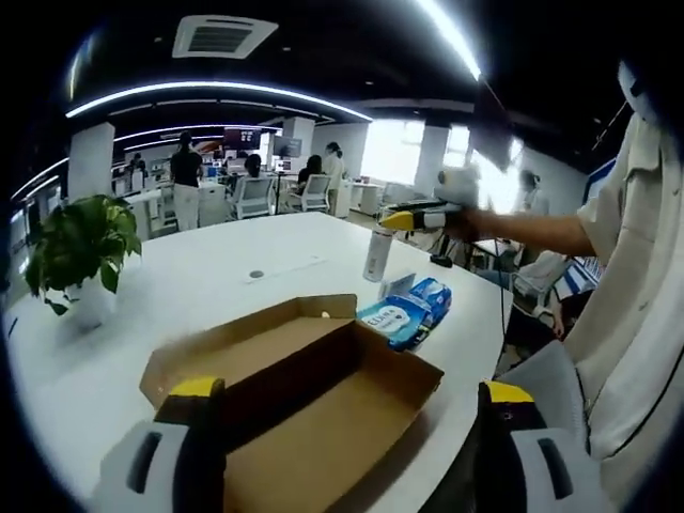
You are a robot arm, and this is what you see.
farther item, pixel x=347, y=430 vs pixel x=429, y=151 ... pixel x=429, y=151
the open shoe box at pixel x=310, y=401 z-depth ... 0.3 metres
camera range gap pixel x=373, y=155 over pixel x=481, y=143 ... 3.9 metres
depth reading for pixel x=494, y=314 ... 0.6 metres
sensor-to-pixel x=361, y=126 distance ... 4.6 metres
